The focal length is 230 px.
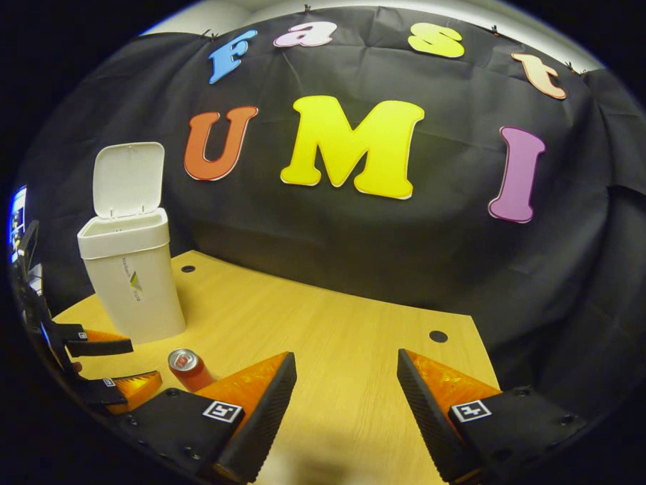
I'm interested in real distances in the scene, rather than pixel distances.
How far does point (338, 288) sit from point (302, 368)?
31.4 centimetres

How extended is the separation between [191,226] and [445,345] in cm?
89.2

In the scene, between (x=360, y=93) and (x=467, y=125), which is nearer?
(x=467, y=125)

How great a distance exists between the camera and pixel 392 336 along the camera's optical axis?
0.486 metres

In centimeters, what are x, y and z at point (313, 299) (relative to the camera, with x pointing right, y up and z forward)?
(-2.8, -18.0, 61.6)

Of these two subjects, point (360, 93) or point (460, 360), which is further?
point (360, 93)

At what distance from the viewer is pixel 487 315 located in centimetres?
52.5

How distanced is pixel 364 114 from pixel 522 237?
0.538m

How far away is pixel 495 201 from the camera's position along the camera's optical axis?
0.421 m

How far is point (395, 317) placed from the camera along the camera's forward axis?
56.1 centimetres

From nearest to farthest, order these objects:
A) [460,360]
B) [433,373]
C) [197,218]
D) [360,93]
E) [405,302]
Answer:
[433,373]
[460,360]
[360,93]
[405,302]
[197,218]

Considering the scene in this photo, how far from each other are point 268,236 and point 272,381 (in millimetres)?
575

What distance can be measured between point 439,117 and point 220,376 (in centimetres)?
77.3

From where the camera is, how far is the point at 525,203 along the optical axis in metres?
0.391

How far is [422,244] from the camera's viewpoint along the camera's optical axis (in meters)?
0.520

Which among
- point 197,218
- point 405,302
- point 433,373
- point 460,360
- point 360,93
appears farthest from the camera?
point 197,218

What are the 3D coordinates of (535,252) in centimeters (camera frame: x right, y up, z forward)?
(57.1, -2.3, 41.6)

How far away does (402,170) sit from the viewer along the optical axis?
0.476 meters

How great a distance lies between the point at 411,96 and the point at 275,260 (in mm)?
638

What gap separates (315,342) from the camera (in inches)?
17.79

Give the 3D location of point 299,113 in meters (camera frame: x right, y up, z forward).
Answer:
(-0.074, 0.390, 0.517)

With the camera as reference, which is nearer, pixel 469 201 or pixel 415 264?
pixel 469 201

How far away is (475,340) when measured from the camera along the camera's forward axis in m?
0.452
